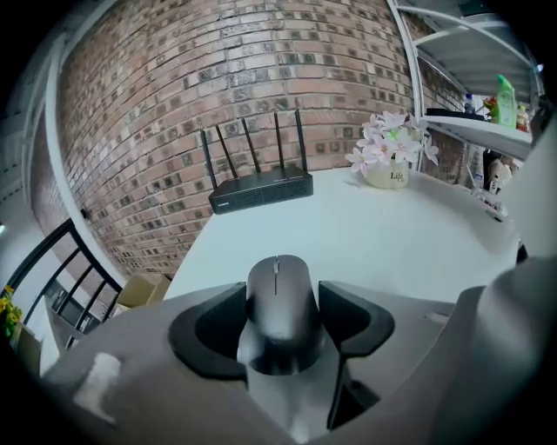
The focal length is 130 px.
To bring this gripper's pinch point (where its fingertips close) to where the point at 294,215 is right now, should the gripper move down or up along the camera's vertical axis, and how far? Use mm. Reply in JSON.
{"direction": "up", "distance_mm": 58}

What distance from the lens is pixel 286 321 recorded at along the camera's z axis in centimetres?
7.4

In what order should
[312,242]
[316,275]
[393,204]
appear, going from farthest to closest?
[393,204] > [312,242] > [316,275]

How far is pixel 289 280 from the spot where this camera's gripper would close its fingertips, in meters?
0.015

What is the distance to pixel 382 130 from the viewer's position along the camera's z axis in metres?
0.206

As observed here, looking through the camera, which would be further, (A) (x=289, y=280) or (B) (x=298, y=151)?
(B) (x=298, y=151)

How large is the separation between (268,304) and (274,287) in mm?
14

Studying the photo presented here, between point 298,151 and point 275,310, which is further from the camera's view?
point 298,151

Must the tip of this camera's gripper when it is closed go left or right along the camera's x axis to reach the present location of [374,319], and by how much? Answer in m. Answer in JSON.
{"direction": "right", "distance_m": 0.033}

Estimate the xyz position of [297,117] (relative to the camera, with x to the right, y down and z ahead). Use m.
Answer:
(0.046, -0.284, 0.315)

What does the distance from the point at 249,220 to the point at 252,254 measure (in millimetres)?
93

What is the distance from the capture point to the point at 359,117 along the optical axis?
41.5cm

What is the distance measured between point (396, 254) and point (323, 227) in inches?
4.22

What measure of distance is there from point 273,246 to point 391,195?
289 millimetres

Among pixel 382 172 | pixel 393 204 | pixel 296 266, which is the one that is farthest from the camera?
pixel 382 172

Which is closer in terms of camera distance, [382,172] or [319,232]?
[319,232]

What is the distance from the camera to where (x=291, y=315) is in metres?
0.076

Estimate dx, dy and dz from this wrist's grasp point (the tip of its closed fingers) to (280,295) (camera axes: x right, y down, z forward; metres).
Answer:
(-0.008, 0.003, -0.023)

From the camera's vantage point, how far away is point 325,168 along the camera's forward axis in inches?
20.32

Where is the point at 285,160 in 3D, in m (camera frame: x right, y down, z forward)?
(0.020, -0.228, 0.489)

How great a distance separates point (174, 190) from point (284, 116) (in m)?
0.555

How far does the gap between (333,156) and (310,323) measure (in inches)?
22.40

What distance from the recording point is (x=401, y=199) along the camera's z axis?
23.0 cm

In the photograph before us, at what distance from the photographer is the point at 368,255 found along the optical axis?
136mm

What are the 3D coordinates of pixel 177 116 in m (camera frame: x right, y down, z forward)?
(-0.395, -0.393, 0.345)

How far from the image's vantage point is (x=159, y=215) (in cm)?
53.9

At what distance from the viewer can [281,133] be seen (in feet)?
1.430
